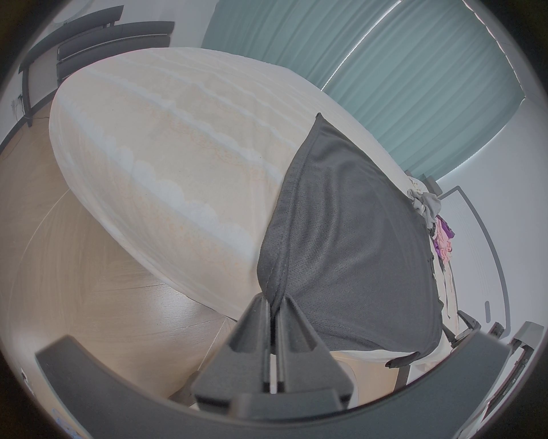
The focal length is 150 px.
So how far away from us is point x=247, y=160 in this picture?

133 mm or so.

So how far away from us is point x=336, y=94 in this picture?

1141 mm or so.

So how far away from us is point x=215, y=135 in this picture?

128 mm or so.

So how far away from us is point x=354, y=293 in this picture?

133 mm or so.

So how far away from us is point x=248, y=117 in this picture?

170 mm or so.

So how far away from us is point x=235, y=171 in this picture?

121 mm or so.

